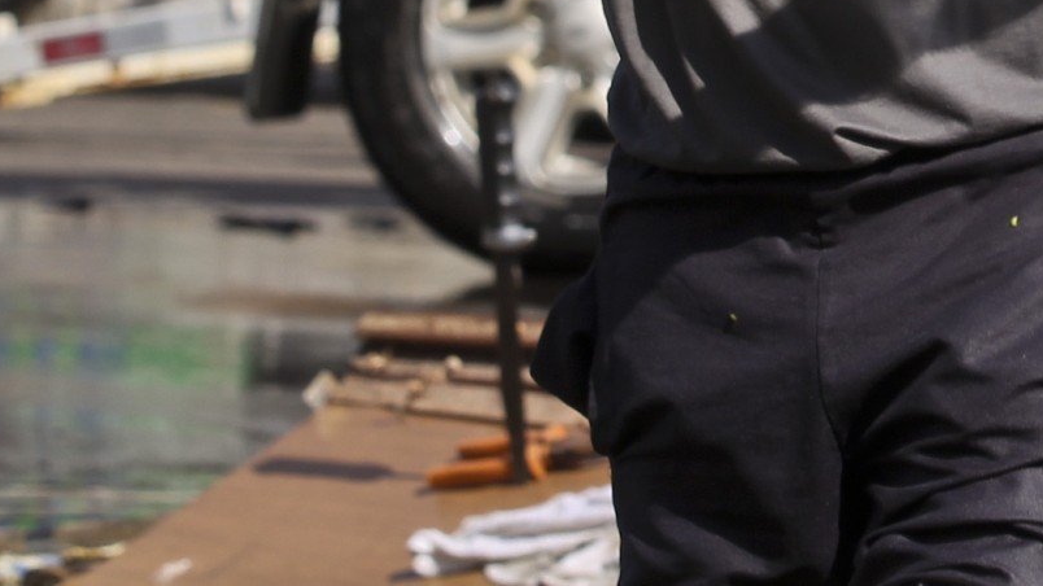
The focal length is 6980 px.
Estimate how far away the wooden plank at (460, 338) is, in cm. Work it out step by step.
Opposite edges: (355, 335), (539, 335)
Real size ≈ 27.0 cm
Apparent size = 539 − 355 = 184 px
Distance from the camera = focal length × real size ÷ apparent size = 6980 × 27.0 ÷ 184 = 1024.2 cm
